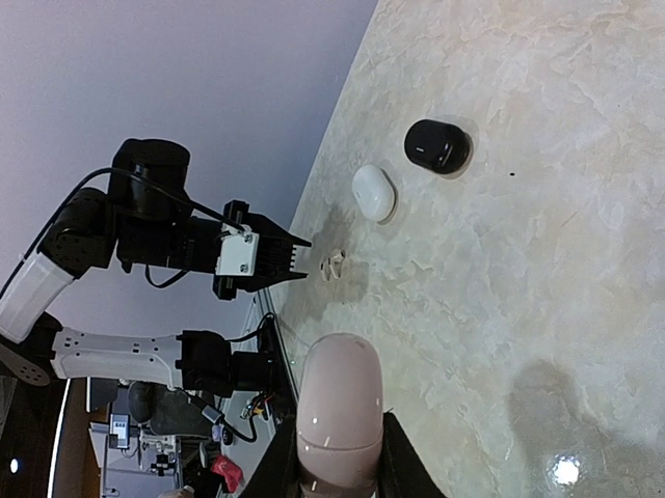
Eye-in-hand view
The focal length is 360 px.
> How far off is the spot at <290, 254> from whoever took this picture, in cm?
Around 30.1 cm
> is the spot at <137, 425> behind the pale charging case near <338, 399> depth-wise
Write 1 for yes and 0 for no.
1
> The pale charging case near <338, 399> is how far from the spot at <354, 186>, in cm?
Around 29.5 cm
> Please tell me whether the spot at <354, 186> or the spot at <170, 155> is farther from the camera.
The spot at <354, 186>
